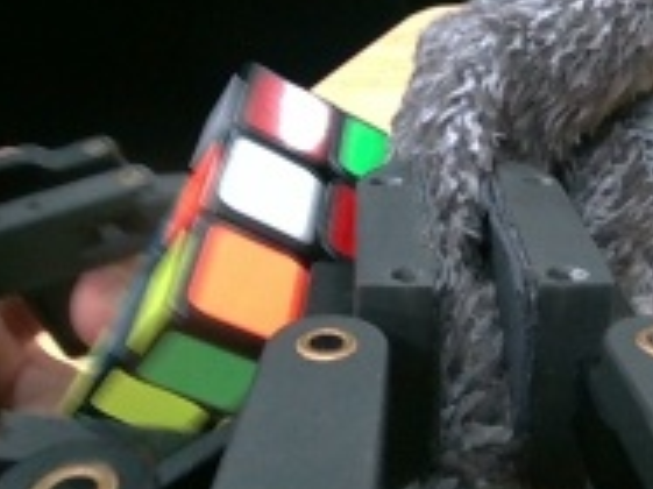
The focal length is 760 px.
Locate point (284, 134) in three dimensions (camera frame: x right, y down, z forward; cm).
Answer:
(-0.8, -2.1, 14.1)

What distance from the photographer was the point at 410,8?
1444 mm

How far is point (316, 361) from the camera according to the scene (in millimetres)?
69

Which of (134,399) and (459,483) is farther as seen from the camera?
(134,399)

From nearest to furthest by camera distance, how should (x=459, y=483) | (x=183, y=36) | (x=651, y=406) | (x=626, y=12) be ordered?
(x=651, y=406), (x=459, y=483), (x=626, y=12), (x=183, y=36)

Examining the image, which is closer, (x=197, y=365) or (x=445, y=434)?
(x=445, y=434)

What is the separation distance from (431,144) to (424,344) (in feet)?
0.098

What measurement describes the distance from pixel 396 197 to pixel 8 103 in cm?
104.5

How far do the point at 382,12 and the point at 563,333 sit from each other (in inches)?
54.92

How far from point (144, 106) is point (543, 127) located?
1090mm

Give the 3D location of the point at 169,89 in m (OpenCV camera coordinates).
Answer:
(-0.236, -0.237, 1.157)

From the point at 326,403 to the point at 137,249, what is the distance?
13.4 cm

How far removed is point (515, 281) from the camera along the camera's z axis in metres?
0.080

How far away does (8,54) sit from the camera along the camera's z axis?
3.328 ft

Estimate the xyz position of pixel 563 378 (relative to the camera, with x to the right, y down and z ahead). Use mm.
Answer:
(24, 14, 77)

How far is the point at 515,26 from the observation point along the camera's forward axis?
0.362 ft

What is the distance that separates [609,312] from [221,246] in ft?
0.213

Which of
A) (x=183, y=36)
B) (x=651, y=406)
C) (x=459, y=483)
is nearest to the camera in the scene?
(x=651, y=406)

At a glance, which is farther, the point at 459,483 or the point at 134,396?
the point at 134,396

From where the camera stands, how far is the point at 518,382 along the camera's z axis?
0.081 metres

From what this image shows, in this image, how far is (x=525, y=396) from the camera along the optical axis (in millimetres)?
79

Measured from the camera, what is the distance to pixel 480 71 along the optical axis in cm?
10.3

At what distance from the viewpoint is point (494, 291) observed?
0.090 m
